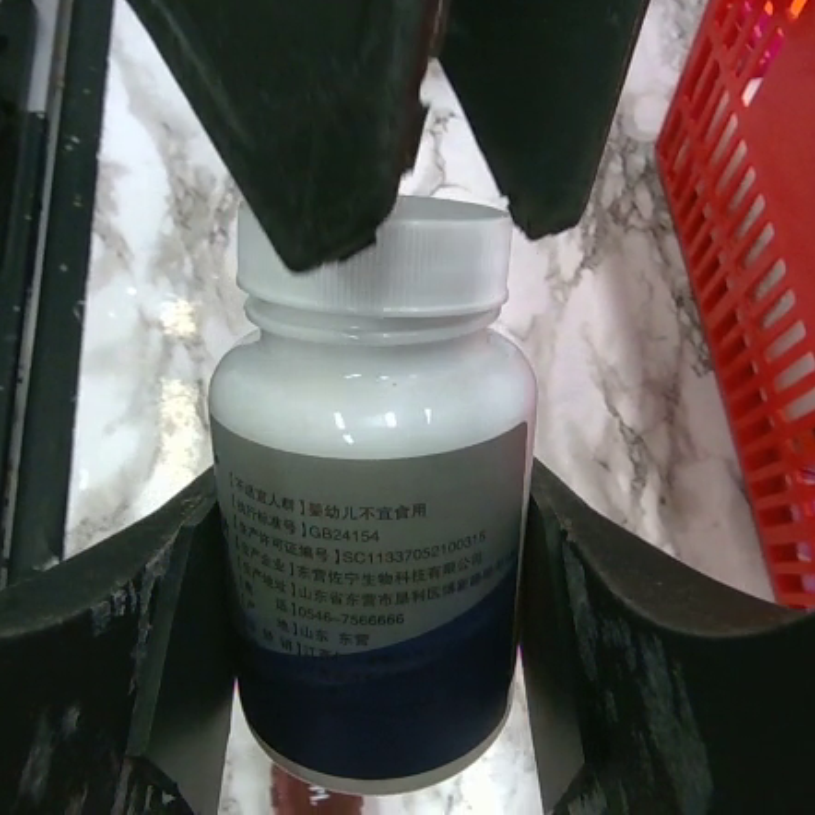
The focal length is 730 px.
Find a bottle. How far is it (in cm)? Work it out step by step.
Pixel: (369, 631)
Endpoints: (219, 505), (527, 488)
Size in the image = sqrt((527 - 219)^2 + (505 - 488)^2) = 308 px
Actual size: about 4.6 cm
Depth = focal length * actual size / size in the image = 730 * 4.6 / 308 = 10.9 cm
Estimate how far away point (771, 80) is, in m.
0.30
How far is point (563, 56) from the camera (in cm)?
13.1
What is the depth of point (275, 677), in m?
0.11
